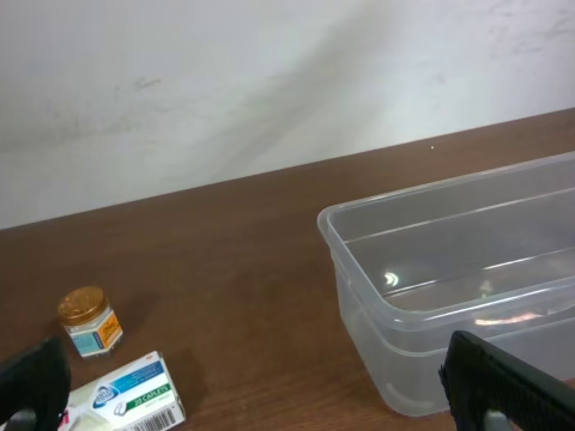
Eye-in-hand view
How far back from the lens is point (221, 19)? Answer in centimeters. 51.4 centimeters
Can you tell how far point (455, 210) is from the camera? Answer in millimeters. 330 millimeters
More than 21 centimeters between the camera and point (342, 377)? Yes
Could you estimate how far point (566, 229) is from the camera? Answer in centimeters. 36.7 centimeters
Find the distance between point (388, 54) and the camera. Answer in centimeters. 59.5 centimeters
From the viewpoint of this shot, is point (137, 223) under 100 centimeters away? Yes
